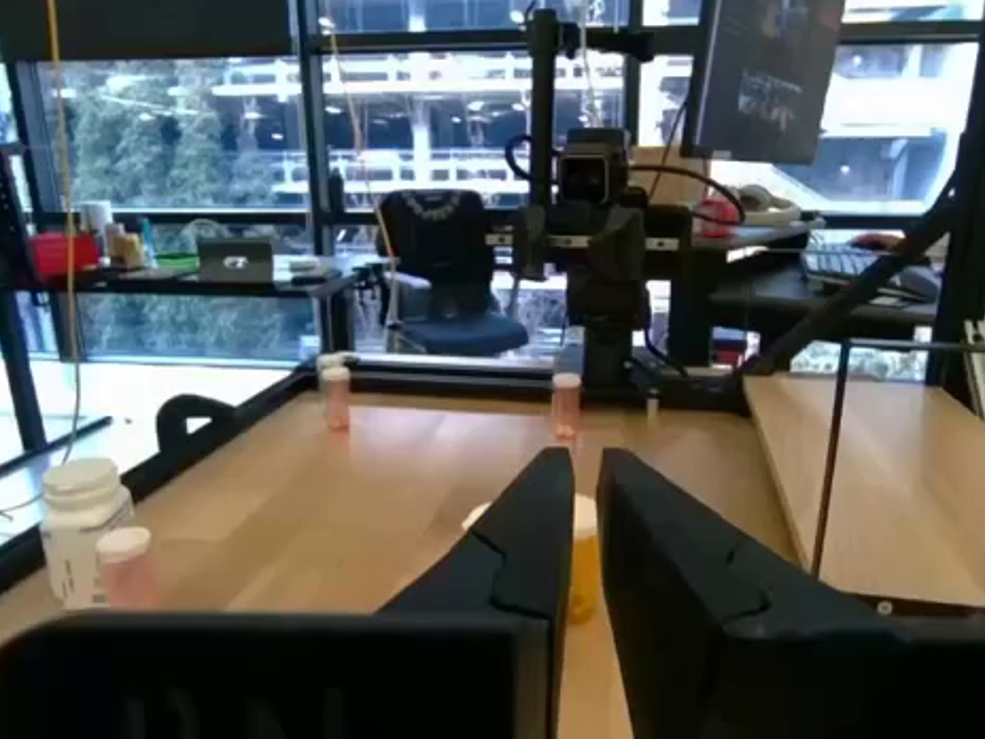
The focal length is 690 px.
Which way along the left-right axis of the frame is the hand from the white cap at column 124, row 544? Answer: right
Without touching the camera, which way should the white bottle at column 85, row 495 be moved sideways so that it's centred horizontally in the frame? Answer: right
